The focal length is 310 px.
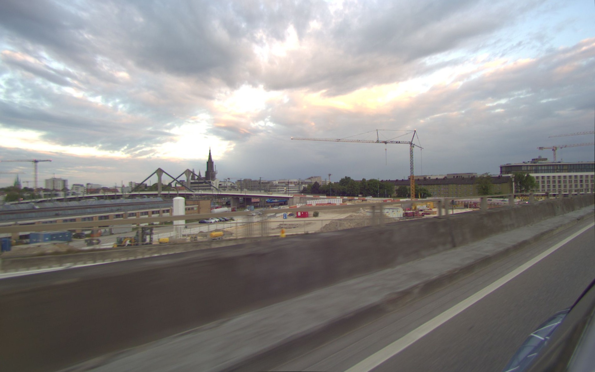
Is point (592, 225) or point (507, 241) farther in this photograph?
point (592, 225)

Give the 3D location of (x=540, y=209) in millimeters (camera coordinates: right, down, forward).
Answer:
(8701, 925, 10827)

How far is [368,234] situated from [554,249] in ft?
57.7

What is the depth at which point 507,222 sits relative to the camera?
8.49 m

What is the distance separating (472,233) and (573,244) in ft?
9.54

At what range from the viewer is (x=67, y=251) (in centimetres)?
4654

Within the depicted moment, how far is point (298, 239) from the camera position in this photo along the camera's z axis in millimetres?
19609

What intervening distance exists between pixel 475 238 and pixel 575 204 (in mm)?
12001

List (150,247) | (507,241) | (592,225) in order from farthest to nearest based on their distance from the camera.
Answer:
(150,247) > (592,225) > (507,241)

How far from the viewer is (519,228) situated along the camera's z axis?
28.7 feet

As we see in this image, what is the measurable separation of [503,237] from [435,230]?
9.26 ft

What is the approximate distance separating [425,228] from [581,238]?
5.92m

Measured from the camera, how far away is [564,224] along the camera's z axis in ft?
32.6

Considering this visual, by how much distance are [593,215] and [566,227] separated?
560 centimetres

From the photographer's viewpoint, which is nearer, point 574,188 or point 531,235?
point 531,235

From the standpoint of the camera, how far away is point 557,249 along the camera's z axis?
22.8 feet

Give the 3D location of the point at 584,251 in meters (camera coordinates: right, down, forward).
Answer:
(6.37, 1.45, 6.73)

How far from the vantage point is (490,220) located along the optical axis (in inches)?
301

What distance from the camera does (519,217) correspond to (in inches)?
362

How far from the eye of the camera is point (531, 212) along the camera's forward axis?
10.0 meters

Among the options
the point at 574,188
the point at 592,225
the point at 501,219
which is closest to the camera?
the point at 501,219

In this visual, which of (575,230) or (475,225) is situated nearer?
(475,225)

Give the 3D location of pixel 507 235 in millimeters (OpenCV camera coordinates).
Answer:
(5338, 1276, 7674)
